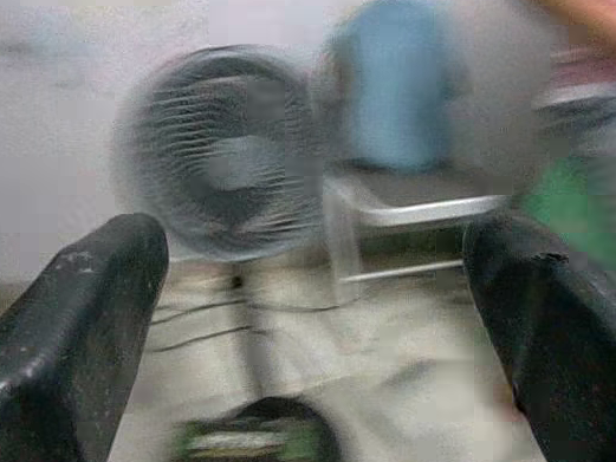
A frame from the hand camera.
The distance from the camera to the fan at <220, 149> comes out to 55.3 centimeters.
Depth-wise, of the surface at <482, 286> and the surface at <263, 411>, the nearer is the surface at <482, 286>.
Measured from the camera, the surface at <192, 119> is 53.2 centimeters away.
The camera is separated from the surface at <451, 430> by 99.7 centimeters.
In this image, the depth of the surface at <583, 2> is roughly 84.0 centimeters.
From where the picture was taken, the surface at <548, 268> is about 7.3 centimeters away.
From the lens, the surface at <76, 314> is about 6.1 centimeters away.
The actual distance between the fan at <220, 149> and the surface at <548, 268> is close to 50.9 centimeters.
